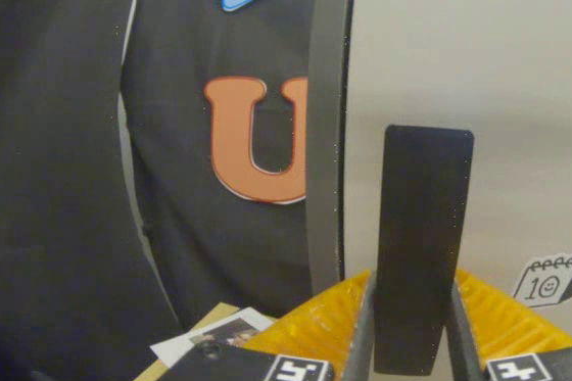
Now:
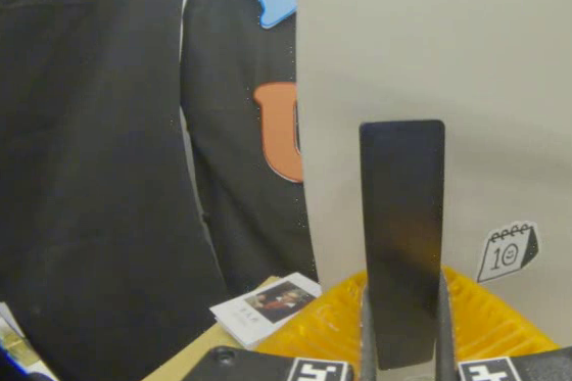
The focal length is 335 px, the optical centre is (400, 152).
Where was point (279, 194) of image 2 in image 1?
[227, 207]
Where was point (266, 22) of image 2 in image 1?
[228, 5]
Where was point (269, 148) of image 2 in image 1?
[217, 154]
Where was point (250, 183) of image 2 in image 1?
[194, 192]
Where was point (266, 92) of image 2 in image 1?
[219, 87]
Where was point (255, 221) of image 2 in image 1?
[200, 236]
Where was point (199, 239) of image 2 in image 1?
[139, 253]
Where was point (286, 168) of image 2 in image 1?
[235, 177]
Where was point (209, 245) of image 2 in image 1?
[150, 260]
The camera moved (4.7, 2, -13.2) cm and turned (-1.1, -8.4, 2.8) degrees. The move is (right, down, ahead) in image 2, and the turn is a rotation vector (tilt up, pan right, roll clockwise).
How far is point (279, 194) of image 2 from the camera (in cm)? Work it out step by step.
Match in image 1: (227, 207)
Lens distortion: too large to triangulate
Estimated depth ≈ 94.2 cm
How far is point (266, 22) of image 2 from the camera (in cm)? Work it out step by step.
Match in image 1: (228, 5)
Lens distortion: too large to triangulate
Estimated depth ≈ 89.5 cm
